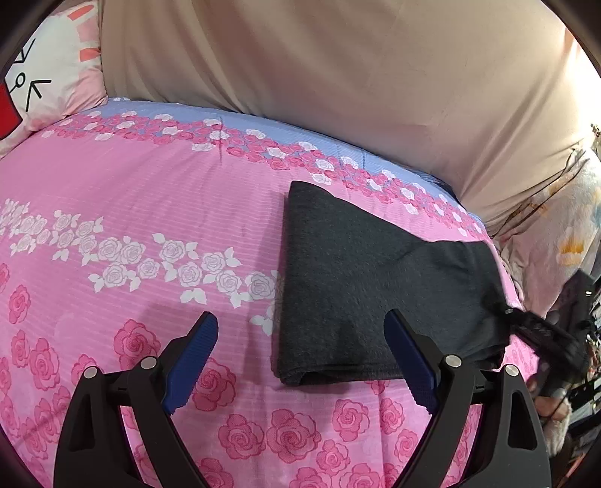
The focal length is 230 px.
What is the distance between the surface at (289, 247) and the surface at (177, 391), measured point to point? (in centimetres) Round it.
About 16 centimetres, straight-line.
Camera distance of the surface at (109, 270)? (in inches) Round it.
6 inches or so.
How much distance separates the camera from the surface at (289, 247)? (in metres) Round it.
0.21 metres, roughly.
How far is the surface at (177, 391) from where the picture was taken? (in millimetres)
It's about 62 millimetres away.
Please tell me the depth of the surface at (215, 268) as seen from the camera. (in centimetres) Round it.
The surface at (215, 268) sits about 18 centimetres away.
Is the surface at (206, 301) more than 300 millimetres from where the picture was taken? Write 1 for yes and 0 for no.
0
